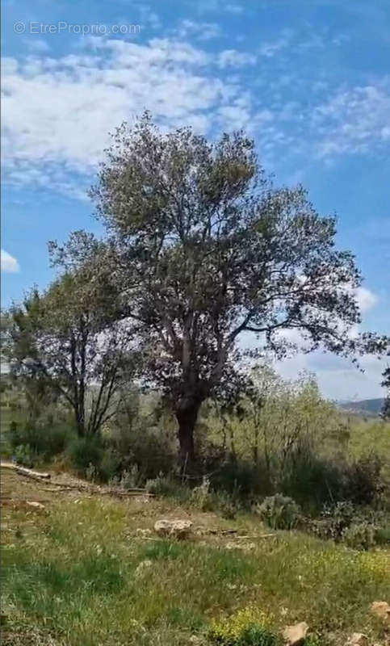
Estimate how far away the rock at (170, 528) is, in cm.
683.6
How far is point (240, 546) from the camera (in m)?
6.49
